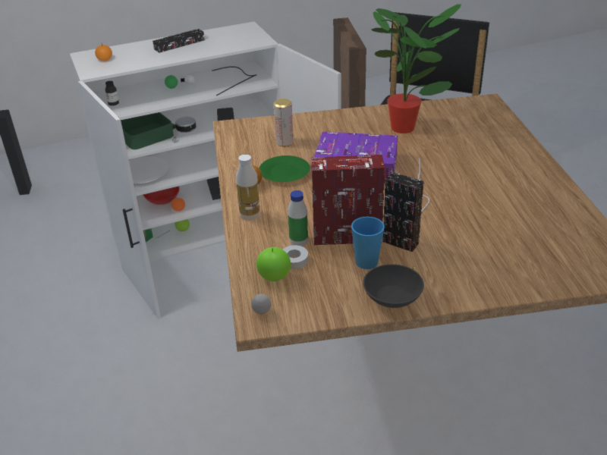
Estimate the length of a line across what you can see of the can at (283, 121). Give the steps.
Actual size ≈ 13.9 cm
Endpoints: (282, 98), (284, 145)
Apparent size = √((284 - 282)² + (145 - 98)²) = 47 px
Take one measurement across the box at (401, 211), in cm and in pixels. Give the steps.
Actual size ≈ 8.5 cm
Endpoints: (384, 210), (420, 213)
Apparent size = √((420 - 384)² + (213 - 210)²) = 36 px
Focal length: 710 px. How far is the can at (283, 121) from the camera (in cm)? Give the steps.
Depth = focal length × actual size / apparent size = 710 × 13.9 / 47 = 210.0 cm
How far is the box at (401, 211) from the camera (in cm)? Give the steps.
Depth = focal length × actual size / apparent size = 710 × 8.5 / 36 = 167.6 cm
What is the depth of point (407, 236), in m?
1.65
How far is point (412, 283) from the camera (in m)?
1.54
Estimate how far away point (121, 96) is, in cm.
283.0
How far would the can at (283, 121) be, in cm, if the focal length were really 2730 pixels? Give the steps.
Depth = focal length × actual size / apparent size = 2730 × 13.9 / 47 = 807.4 cm
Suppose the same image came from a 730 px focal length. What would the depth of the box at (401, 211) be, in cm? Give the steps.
Depth = focal length × actual size / apparent size = 730 × 8.5 / 36 = 172.4 cm
